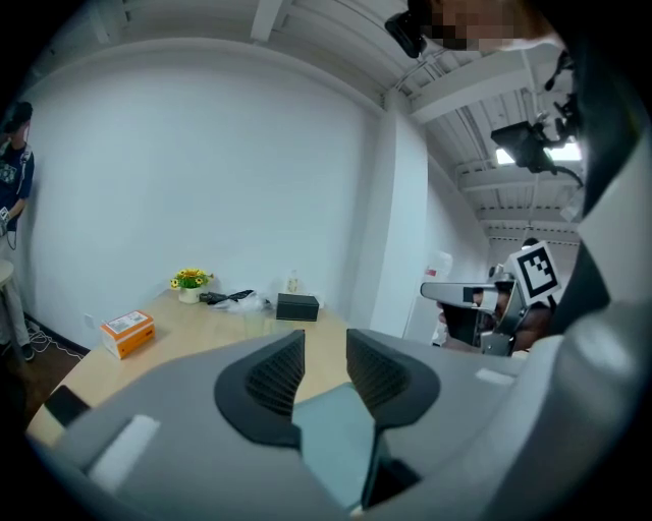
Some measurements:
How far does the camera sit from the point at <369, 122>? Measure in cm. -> 118.8 cm
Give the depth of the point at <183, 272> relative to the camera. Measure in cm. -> 57.1 cm
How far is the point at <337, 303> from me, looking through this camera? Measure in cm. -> 122.0 cm
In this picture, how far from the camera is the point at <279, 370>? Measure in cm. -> 7.8 cm
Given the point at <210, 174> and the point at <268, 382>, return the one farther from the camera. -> the point at <210, 174>
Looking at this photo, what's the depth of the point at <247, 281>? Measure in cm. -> 87.9 cm
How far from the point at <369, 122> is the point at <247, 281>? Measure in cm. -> 176.8 cm
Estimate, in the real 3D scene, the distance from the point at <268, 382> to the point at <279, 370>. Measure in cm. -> 1.1 cm
